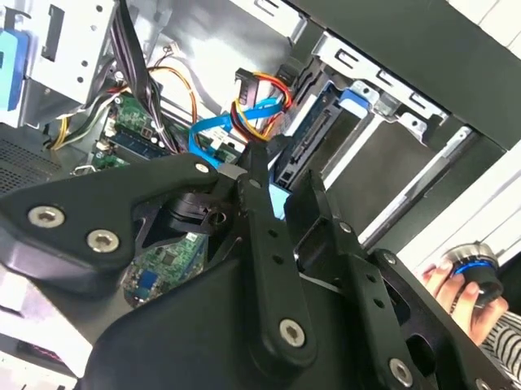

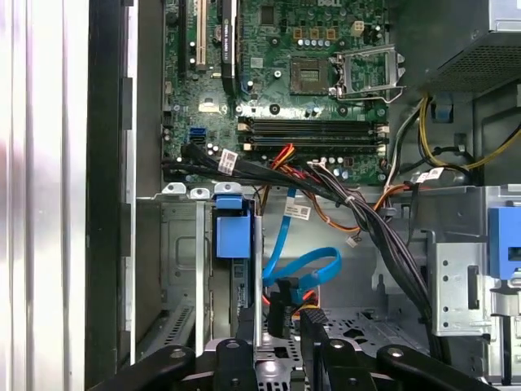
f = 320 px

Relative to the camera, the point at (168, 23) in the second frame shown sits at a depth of thirty-five centimetres.
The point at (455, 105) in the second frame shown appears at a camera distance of thirty-seven centimetres.
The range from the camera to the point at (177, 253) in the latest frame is thirty-six centimetres.
